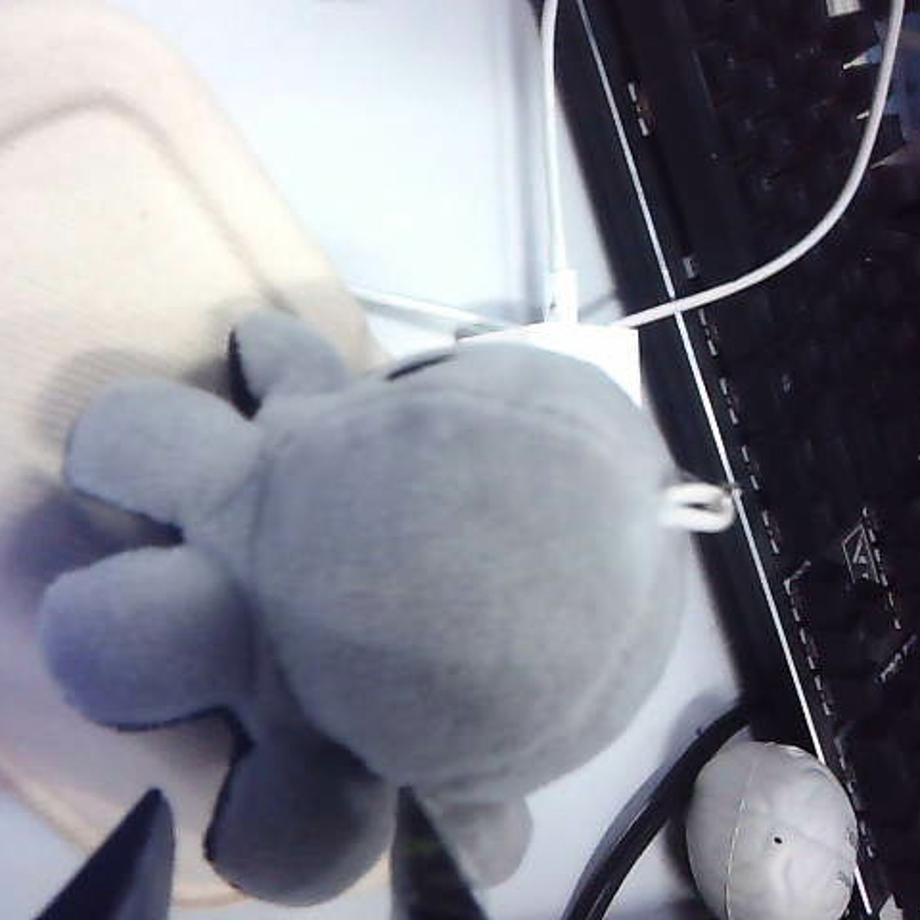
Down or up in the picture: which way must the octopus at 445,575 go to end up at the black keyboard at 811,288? up
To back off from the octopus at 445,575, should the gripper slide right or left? left
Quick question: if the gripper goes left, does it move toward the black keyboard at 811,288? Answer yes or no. no
